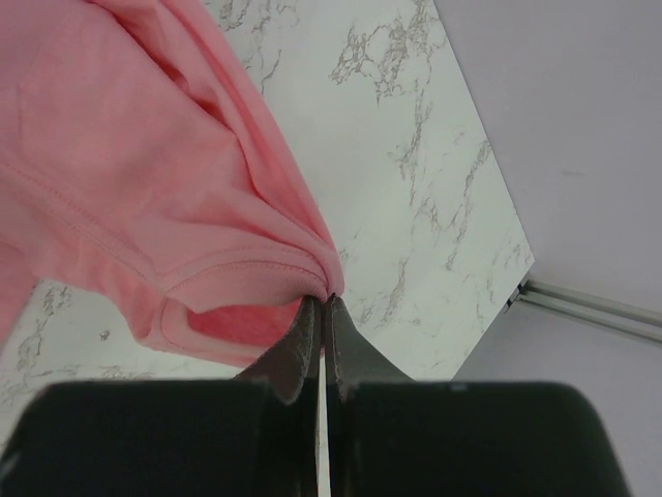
**Question:** How far away does point (421, 319) sit from the point where this was shot? Use a full sentence.
**Answer:** The estimated depth of point (421, 319) from the camera is 442 mm.

**Question:** Tell me the distance between the camera and point (597, 134). Use a full sentence.
**Answer:** In this image, the depth of point (597, 134) is roughly 361 mm.

**Question:** Calculate the distance from point (597, 134) to point (421, 319). Use a full sentence.
**Answer:** Measured in 3D, the distance from point (597, 134) to point (421, 319) is 243 mm.

**Question:** depth from camera for point (631, 66)
Use a full sentence.
**Answer:** The z-distance from the camera to point (631, 66) is 304 mm.

**Question:** What's the distance to point (102, 202) from the camera position? Use a full sentence.
**Answer:** The distance between the lens and point (102, 202) is 188 mm.

**Question:** How far into the scene is point (392, 357), counting from the camera? Use a full sentence.
**Answer:** Along the camera's viewing axis, point (392, 357) is 428 mm out.

**Question:** From point (102, 202), how far is point (587, 304)? Use a full sentence.
**Answer:** distance from point (102, 202) to point (587, 304) is roughly 566 mm

